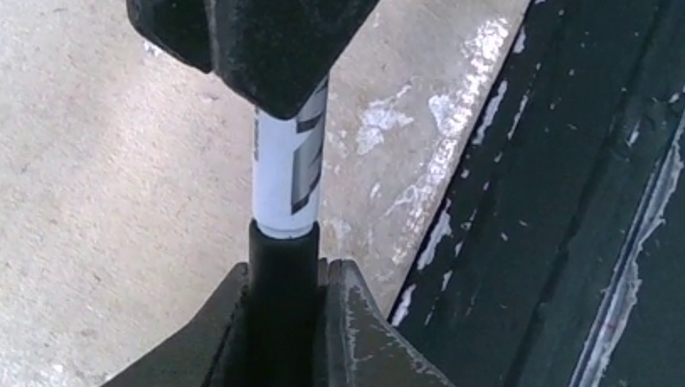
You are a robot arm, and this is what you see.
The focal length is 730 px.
Operator: Which is nearest the camera out of point column 399, row 51 and the white barrel at pixel column 292, row 165?
Robot: The white barrel at pixel column 292, row 165.
Operator: Looking at this photo, what's the depth of point column 520, row 273?
Robot: Approx. 22.5 cm.
Operator: From where the camera is, is point column 320, row 377 the more distant one compared to point column 593, row 233? Answer yes or no.
Robot: No.
Operator: Would you say point column 302, row 120 is behind point column 137, row 233, depth-wise, from the camera's view? Answer yes or no.
Robot: No.
Operator: the camera and point column 448, row 159 less than 40 cm apart? Answer yes or no.
Robot: Yes.
